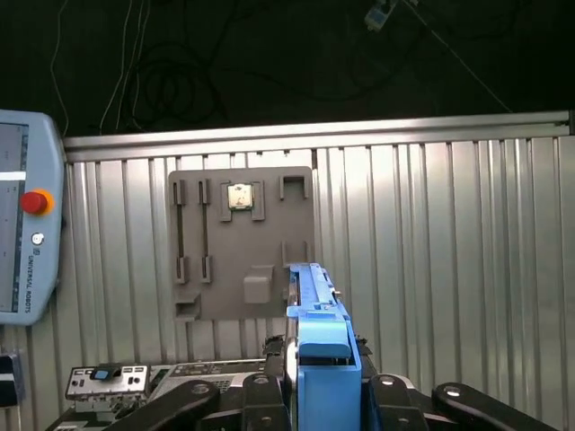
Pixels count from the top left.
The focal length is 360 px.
Suppose one were moved onto the camera's line of sight to the other, both keeping their distances. Which of the disk or the teach pendant would be blocked?
=> The teach pendant.
To line the teach pendant up horizontally with the disk in the image, which way should it slide, left or right?
=> Right.
Scanning the picture right to left like Arabic text, which would you reach first, the teach pendant or the disk?
=> The disk.
When rendering a z-buffer whose values increase with distance from the camera, which has the larger value, the disk or the teach pendant?
=> The teach pendant.
